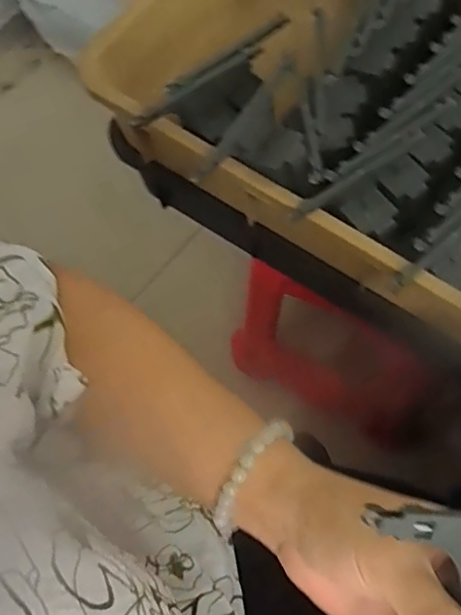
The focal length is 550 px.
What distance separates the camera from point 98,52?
21.87 inches

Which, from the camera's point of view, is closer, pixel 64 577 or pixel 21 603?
pixel 21 603

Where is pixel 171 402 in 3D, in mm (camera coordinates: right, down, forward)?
(-28, 49, 287)

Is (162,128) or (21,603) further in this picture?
(162,128)

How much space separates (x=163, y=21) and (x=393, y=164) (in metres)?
0.293

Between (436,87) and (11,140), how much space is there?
4.362ft

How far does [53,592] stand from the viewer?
0.178 meters

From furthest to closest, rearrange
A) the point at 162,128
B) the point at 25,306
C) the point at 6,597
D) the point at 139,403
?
1. the point at 162,128
2. the point at 139,403
3. the point at 25,306
4. the point at 6,597

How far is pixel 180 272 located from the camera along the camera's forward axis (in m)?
1.216

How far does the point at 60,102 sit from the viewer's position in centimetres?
155.8

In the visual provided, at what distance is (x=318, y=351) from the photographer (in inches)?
46.86

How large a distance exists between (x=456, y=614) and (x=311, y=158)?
14.55 inches

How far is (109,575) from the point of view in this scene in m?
0.208

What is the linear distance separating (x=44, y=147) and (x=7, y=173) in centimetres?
12.0

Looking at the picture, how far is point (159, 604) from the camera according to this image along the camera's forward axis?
0.215 meters

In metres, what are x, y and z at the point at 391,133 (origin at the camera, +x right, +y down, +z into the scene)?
(0.141, -0.147, 0.471)

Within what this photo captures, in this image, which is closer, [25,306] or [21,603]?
[21,603]

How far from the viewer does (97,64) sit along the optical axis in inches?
22.01

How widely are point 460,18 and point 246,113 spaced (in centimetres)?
24.4

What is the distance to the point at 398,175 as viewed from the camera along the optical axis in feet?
1.605

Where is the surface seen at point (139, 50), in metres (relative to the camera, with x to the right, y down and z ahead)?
(-0.085, -0.256, 0.594)

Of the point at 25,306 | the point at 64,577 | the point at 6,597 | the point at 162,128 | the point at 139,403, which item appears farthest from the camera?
the point at 162,128

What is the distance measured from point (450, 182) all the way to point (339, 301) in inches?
8.57
